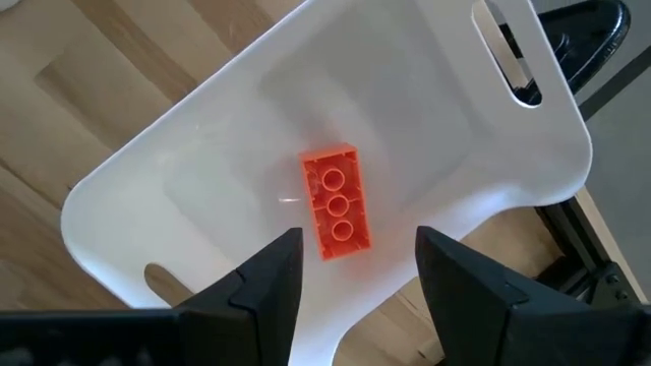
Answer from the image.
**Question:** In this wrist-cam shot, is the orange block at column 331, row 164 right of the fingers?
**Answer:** Nope

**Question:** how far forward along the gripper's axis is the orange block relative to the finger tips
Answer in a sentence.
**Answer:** The axial distance from the jaws to the orange block is 8.6cm.

